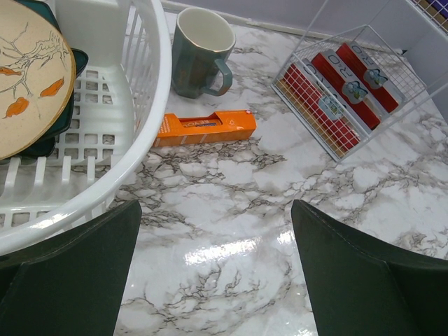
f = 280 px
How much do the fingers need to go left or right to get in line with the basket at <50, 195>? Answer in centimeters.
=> Close to 19.0 cm to the left.
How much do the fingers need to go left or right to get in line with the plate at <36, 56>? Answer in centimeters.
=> Close to 20.3 cm to the left.
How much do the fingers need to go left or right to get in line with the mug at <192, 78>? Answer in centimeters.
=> Close to 4.3 cm to the left.
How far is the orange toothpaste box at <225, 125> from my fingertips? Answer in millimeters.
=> Approximately 271 mm.
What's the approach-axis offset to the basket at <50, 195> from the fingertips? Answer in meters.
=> 0.093 m.
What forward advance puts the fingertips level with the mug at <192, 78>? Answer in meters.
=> 0.279 m in the pointing direction.
